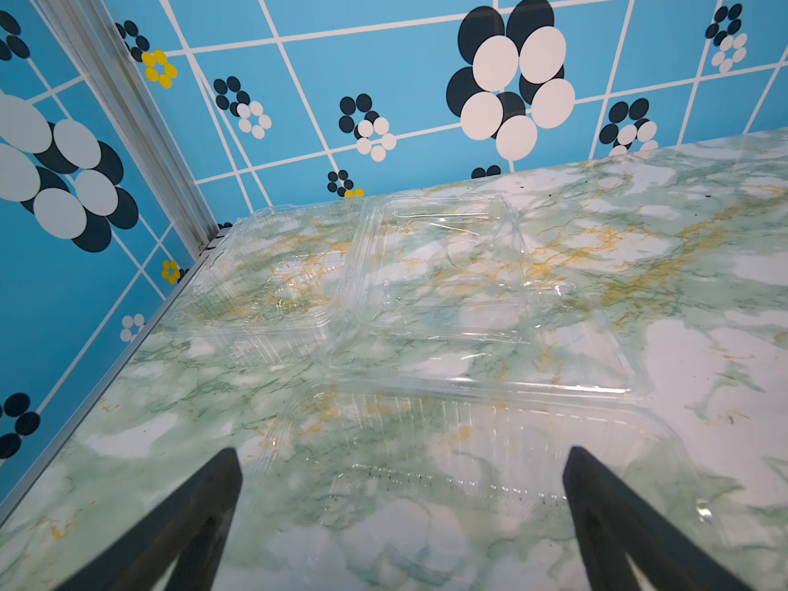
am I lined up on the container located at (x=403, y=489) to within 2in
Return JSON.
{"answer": false}
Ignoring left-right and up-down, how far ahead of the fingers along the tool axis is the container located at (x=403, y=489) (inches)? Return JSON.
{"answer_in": 2.0}
